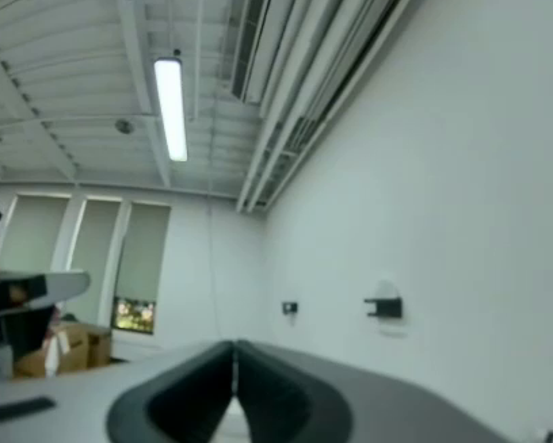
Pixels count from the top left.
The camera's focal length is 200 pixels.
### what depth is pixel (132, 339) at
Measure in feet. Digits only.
6.8

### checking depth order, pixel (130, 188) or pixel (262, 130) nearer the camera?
pixel (262, 130)

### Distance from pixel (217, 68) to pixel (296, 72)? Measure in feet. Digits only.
2.5

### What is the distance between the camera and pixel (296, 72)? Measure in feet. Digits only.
4.2

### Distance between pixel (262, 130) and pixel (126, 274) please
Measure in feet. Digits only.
8.8

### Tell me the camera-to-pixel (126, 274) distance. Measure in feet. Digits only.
7.9

